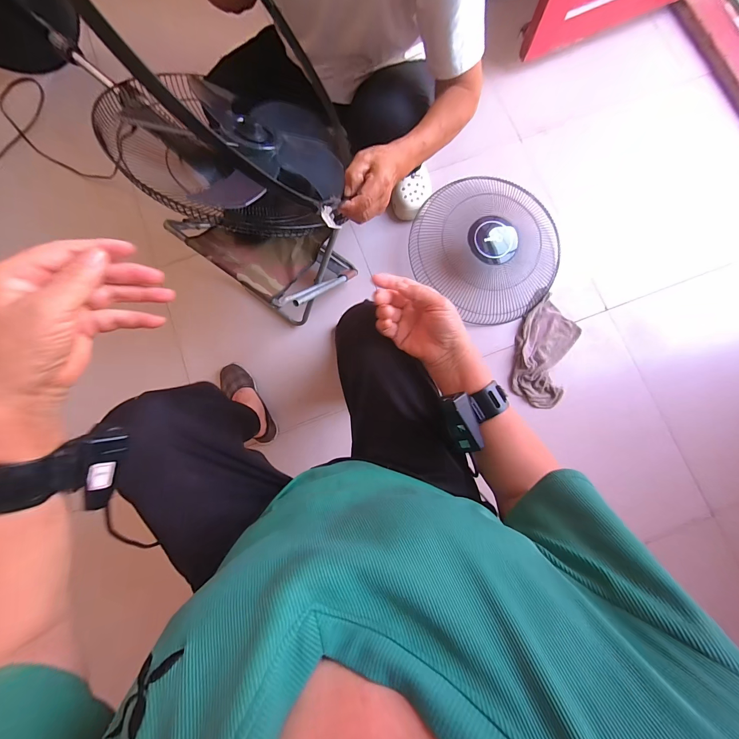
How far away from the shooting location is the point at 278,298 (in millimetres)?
635

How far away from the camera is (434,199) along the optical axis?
886 mm

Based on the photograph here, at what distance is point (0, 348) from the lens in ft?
0.679

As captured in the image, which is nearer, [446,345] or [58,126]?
[446,345]

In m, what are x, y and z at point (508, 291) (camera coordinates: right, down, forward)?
(0.376, -0.211, 0.857)

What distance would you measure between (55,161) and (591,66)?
1674 mm

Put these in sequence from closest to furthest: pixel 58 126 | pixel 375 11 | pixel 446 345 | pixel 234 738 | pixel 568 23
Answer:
1. pixel 234 738
2. pixel 446 345
3. pixel 375 11
4. pixel 568 23
5. pixel 58 126

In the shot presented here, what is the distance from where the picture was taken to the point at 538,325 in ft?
2.856

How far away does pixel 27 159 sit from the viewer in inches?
38.99

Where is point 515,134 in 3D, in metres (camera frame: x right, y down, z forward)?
(0.437, -0.704, 0.950)

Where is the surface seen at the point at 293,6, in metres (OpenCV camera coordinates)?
(-0.130, -0.621, 0.544)

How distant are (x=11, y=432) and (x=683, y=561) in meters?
1.599

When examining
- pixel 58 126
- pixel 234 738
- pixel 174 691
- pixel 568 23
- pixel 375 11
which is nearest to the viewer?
pixel 234 738

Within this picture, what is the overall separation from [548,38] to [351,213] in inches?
38.36

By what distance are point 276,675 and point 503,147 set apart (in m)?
1.198

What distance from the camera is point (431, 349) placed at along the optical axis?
0.394 meters

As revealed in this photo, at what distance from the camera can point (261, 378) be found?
0.917 m

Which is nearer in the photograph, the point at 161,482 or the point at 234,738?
the point at 234,738

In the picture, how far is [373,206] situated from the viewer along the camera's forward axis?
488 millimetres

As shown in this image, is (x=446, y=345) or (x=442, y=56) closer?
(x=446, y=345)

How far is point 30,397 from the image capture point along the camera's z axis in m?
0.228

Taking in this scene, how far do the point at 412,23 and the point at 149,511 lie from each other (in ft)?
2.804

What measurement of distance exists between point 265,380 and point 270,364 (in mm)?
47
